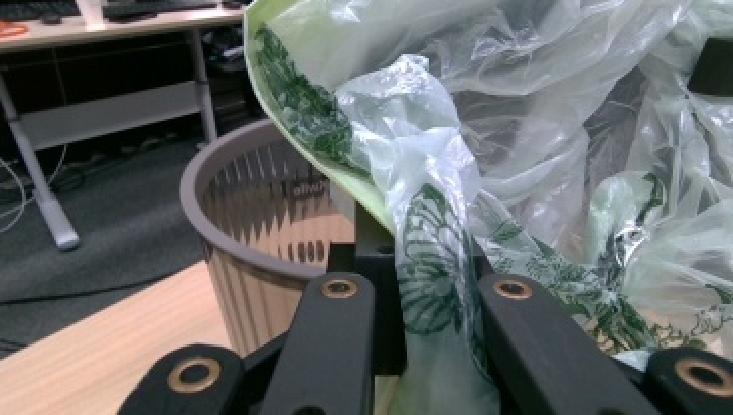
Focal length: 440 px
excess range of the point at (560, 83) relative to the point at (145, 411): 13.5 cm.
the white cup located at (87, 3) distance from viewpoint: 134.1 cm.
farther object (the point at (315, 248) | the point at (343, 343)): The point at (315, 248).
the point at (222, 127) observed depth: 249.4 cm.
